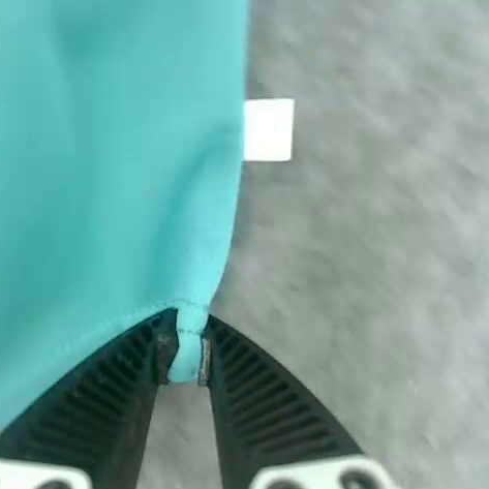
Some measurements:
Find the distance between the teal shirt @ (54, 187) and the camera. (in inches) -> 4.4 in
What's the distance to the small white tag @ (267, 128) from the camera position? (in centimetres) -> 12.0 cm
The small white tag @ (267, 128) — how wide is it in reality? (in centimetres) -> 1.3 cm
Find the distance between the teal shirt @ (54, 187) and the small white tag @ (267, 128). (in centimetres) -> 5.5 cm
